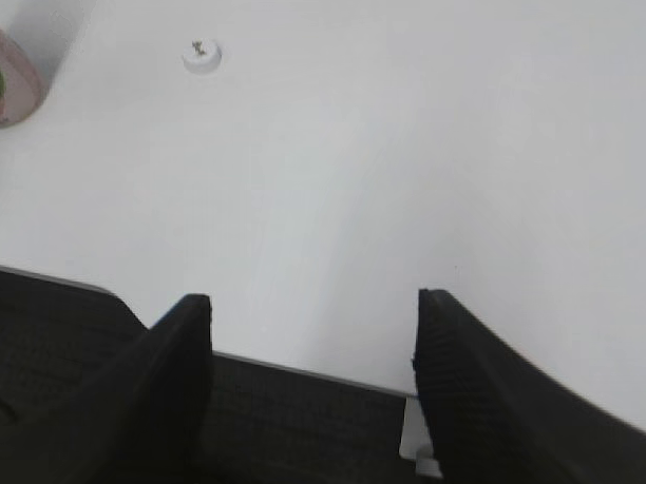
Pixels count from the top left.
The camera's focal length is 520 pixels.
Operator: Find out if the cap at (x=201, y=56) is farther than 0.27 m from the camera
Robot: yes
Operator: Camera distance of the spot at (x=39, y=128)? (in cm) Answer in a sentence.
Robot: From the lens, the spot at (x=39, y=128) is about 39.1 cm away.
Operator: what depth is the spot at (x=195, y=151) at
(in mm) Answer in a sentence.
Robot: From the viewpoint of this photo, the spot at (x=195, y=151) is 386 mm away.
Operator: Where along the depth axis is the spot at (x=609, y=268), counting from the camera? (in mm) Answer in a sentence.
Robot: The depth of the spot at (x=609, y=268) is 352 mm.
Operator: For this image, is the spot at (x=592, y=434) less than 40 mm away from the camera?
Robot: no
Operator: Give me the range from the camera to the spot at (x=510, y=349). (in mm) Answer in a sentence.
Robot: Measured from the camera, the spot at (x=510, y=349) is 93 mm away.
